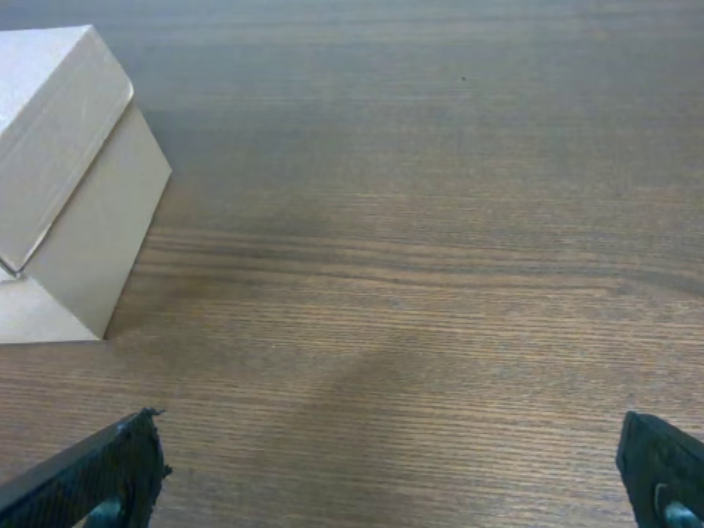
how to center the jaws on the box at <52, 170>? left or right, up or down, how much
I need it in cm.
left: 15.7, up: 2.0
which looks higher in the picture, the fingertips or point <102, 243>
point <102, 243>
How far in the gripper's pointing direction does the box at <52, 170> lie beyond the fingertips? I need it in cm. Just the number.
14.0
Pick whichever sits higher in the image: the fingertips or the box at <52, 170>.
the box at <52, 170>
